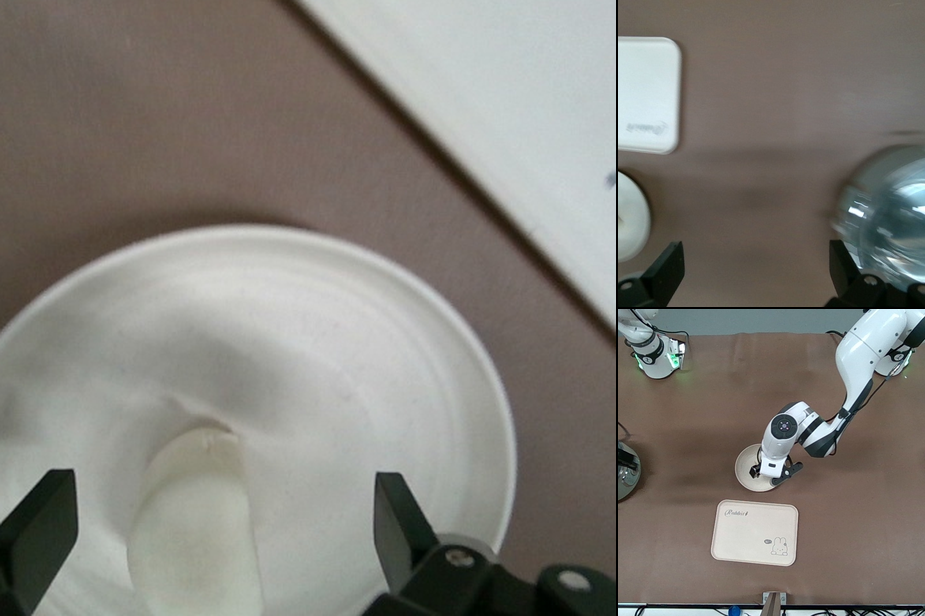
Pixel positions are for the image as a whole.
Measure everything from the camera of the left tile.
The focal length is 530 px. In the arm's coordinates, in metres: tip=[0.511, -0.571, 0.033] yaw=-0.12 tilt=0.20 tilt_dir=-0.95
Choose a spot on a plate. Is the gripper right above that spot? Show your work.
Plate: at (227, 252)
Where the gripper would land: (225, 505)
Gap right in the picture ≈ 0.005 m
Gap up in the picture ≈ 0.076 m
Picture right, in the arm's axes = (cos(yaw), sin(yaw)) = (cos(-0.12), sin(-0.12)) = (0.993, -0.120)
Picture up, in the arm's axes = (-sin(yaw), cos(yaw)) = (0.120, 0.993)
Move = gap right · picture right + gap up · picture up = 0.005 · (0.993, -0.120) + 0.076 · (0.120, 0.993) = (0.014, 0.075) m
Target = tip + move = (0.511, -0.571) + (0.014, 0.075) = (0.525, -0.496) m
Distance to move = √(0.014² + 0.075²) = 0.076 m
Lined up (within 0.02 m)? 0.076 ≥ 0.02, so no
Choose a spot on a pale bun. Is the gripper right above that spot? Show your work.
Pale bun: at (195, 538)
Where the gripper would land: (225, 505)
Gap right in the picture ≈ -0.009 m
Gap up in the picture ≈ 0.002 m
Picture right, in the arm's axes = (cos(yaw), sin(yaw)) = (cos(-0.12), sin(-0.12)) = (0.993, -0.120)
Picture up, in the arm's axes = (-sin(yaw), cos(yaw)) = (0.120, 0.993)
Move = gap right · picture right + gap up · picture up = -0.009 · (0.993, -0.120) + 0.002 · (0.120, 0.993) = (-0.009, 0.003) m
Target = tip + move = (0.511, -0.571) + (-0.009, 0.003) = (0.502, -0.568) m
Distance to move = √((-0.009)² + 0.003²) = 0.009 m
Lined up (within 0.02 m)? 0.009 < 0.02, so yes
